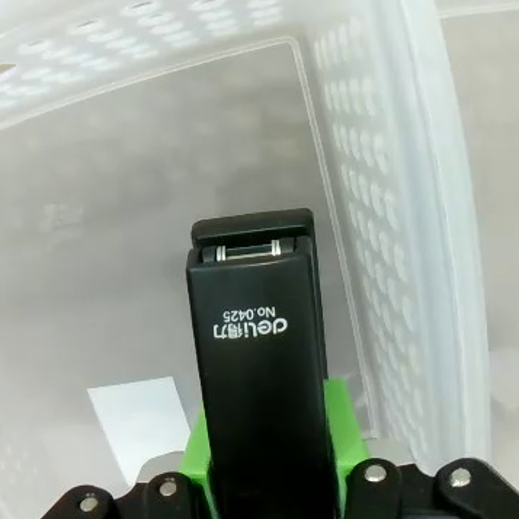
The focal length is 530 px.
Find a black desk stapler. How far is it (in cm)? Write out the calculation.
Location: (258, 391)
Endpoints: (203, 411), (325, 400)
Size in pixels = √((325 − 203)² + (411 − 400)²) = 122 px
True size ≈ 2.8 cm
Distance from the camera = focal length × true size ÷ size in pixels = 530 × 2.8 ÷ 122 = 12.2 cm
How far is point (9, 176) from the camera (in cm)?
16.9
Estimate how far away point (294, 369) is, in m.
0.11
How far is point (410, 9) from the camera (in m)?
0.08
